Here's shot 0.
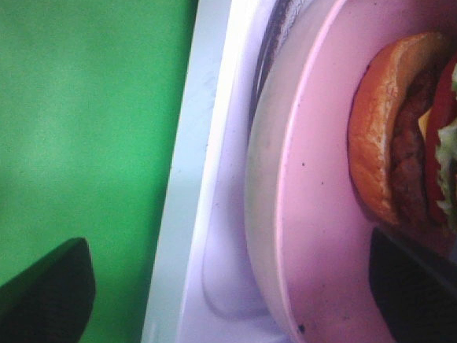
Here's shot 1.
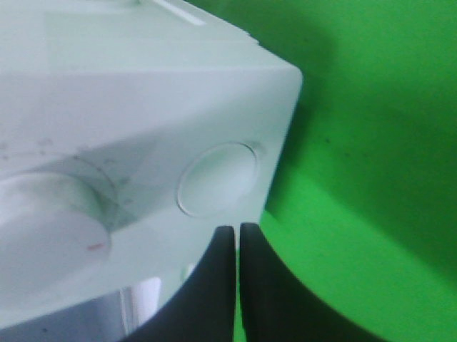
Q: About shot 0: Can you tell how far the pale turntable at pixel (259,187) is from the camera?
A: 0.146 meters, roughly.
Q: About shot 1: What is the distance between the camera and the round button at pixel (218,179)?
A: Estimated at 0.134 meters.
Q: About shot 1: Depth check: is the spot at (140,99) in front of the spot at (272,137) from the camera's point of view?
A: yes
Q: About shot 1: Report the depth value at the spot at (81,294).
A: 0.128 meters, roughly.
